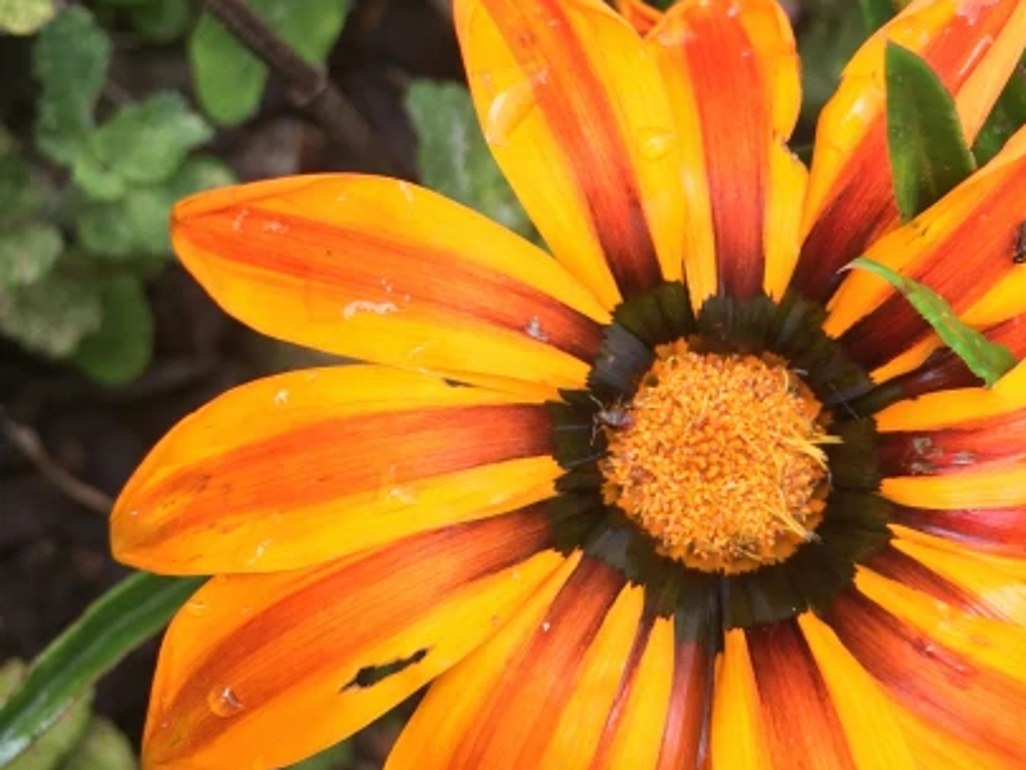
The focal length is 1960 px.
Range to the yellow pollen disc?
Answer:
0.126m.
The gazania flower is how far from the camera?
Answer:
0.127m.
i need the depth for the spot at x=244, y=642
Answer:
0.117m.
distance from camera to the spot at x=616, y=363?
Answer:
0.128m.
distance from camera to the spot at x=923, y=512?
Answer:
0.124m.
